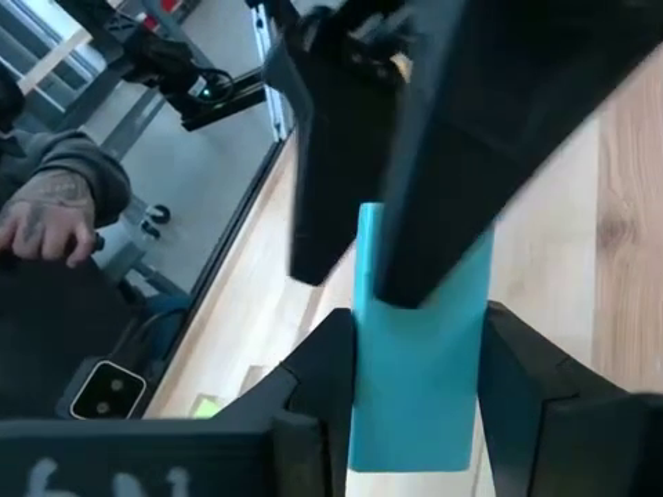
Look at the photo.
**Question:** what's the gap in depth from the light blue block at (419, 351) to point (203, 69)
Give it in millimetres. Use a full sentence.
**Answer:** Point (203, 69) is farther from the camera than the light blue block at (419, 351) by 604 millimetres.

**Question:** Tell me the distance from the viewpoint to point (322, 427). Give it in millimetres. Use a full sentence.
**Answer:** From the viewpoint of this photo, point (322, 427) is 61 millimetres away.

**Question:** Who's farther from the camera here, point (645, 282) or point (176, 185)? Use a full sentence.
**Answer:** As for point (645, 282) and point (176, 185), the farther away is point (176, 185).

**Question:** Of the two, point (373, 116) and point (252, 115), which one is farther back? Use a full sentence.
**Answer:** Measured from the camera, the farther of point (373, 116) and point (252, 115) is point (252, 115).

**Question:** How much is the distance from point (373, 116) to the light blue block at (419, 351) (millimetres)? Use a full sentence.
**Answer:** The light blue block at (419, 351) lies at a distance from point (373, 116) of about 86 millimetres.

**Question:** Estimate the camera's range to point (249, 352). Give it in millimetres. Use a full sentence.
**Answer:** By my estimate, point (249, 352) is 336 millimetres from the camera.

